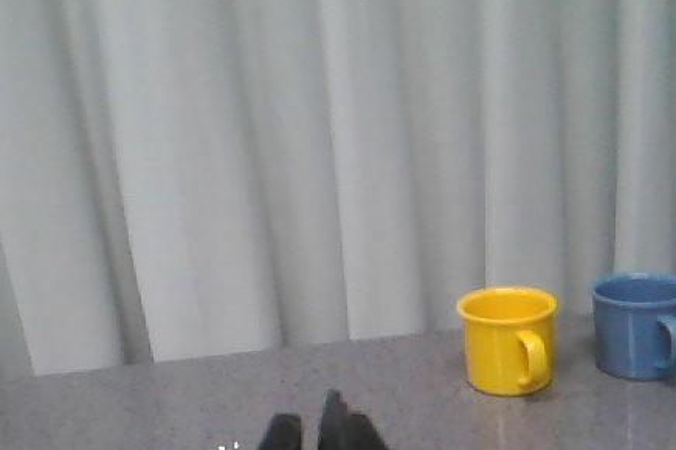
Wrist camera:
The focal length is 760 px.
What's the grasp width for the yellow mug at (506, 320) (cm)? around 6.8 centimetres
Depth estimate for the yellow mug at (506, 320), please. (Unit: cm) around 63.7 centimetres
Quick one: depth of the blue mug at (641, 306) (cm)? around 57.8 centimetres
